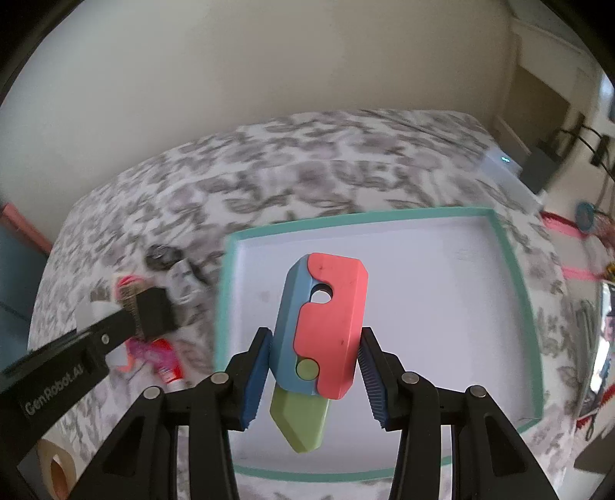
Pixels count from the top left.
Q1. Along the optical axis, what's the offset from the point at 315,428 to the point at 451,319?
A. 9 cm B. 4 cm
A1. A. 9 cm

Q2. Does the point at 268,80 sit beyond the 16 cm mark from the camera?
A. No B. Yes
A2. B. Yes

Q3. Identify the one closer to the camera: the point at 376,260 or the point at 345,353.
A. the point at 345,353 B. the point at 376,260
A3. A. the point at 345,353

